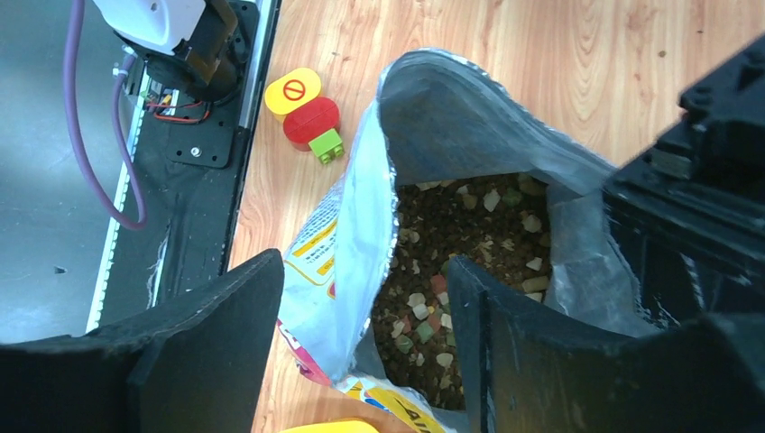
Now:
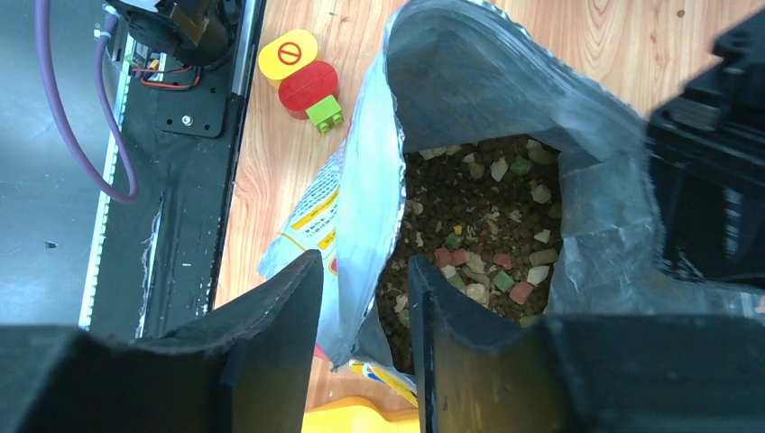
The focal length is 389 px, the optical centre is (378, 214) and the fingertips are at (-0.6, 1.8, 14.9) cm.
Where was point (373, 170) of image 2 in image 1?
[367, 202]
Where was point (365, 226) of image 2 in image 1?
[361, 254]
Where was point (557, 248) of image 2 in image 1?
[548, 275]
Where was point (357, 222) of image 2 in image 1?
[354, 249]
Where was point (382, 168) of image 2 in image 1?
[375, 200]
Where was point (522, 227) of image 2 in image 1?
[515, 255]
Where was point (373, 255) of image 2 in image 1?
[368, 281]
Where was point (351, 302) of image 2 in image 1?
[348, 324]
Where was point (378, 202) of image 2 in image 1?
[373, 231]
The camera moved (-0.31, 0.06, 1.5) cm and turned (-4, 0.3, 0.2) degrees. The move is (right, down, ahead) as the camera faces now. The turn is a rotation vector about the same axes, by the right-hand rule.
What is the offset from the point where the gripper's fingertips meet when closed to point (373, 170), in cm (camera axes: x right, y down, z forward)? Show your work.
Same point in image 1: (367, 202)
Lens distortion: small
Without the rotation = (367, 202) rotated by (4, -0.3, -0.2) degrees = (365, 175)
Parallax in x = 365 − 373 = -8 px, too small to triangulate
Depth ≈ 13.7 cm
Right of the camera = (x − centre x) × depth / focal length = (373 − 378) × 13.7 / 389 = -0.2 cm
Down from the camera = (y − centre y) × depth / focal length = (170 − 214) × 13.7 / 389 = -1.5 cm
Offset = (right, down, depth) − fingertips = (-0.2, -1.5, 13.7) − (-0.6, 1.8, 14.9) = (0.4, -3.3, -1.2) cm
Between the fingers? no
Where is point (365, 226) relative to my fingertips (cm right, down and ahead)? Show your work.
Same point in image 1: (361, 254)
Lens distortion: small
Without the rotation = (361, 254) rotated by (4, -0.3, -0.2) degrees = (359, 227)
Parallax in x = 359 − 365 = -6 px, too small to triangulate
Depth ≈ 13.8 cm
Right of the camera = (x − centre x) × depth / focal length = (365 − 378) × 13.8 / 389 = -0.5 cm
Down from the camera = (y − centre y) × depth / focal length = (226 − 214) × 13.8 / 389 = 0.4 cm
Offset = (right, down, depth) − fingertips = (-0.5, 0.4, 13.8) − (-0.6, 1.8, 14.9) = (0.1, -1.4, -1.1) cm
Between the fingers? maybe
